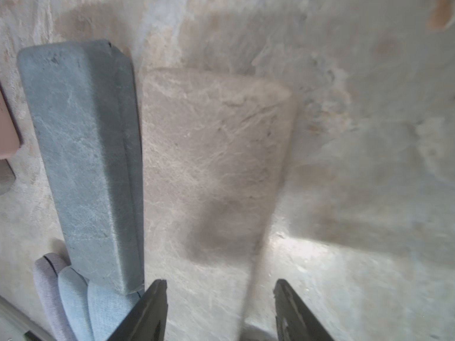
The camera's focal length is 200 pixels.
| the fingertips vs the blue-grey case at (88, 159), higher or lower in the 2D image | lower |
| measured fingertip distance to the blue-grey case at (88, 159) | 108mm |
